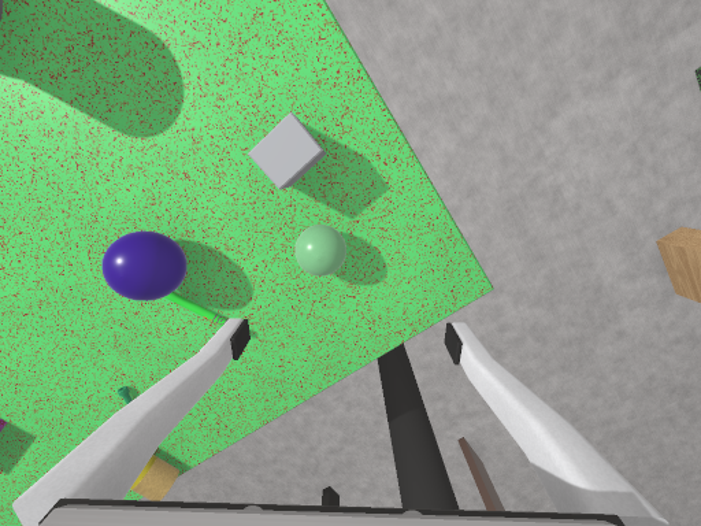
Prompt: What depth would a depth sensor at the camera report for the block seen at column 286, row 152? Answer in a sentence.
Response: From the lens, the block seen at column 286, row 152 is about 19.9 cm away.

Prompt: The pen seen at column 196, row 308 to the spot at pixel column 551, row 329, how far? Answer in a sentence.
Response: The spot at pixel column 551, row 329 lies at a distance from the pen seen at column 196, row 308 of about 145.9 cm.

Prompt: Could you check if the pen seen at column 196, row 308 is closer to the camera than 16 cm? Write 1 for yes and 0 for no.
Response: 0

Prompt: The block seen at column 286, row 152 to the bolt seen at column 125, row 395, how far? Reply in plain English.
Response: Straight-line distance, the block seen at column 286, row 152 to the bolt seen at column 125, row 395: 30.3 cm.

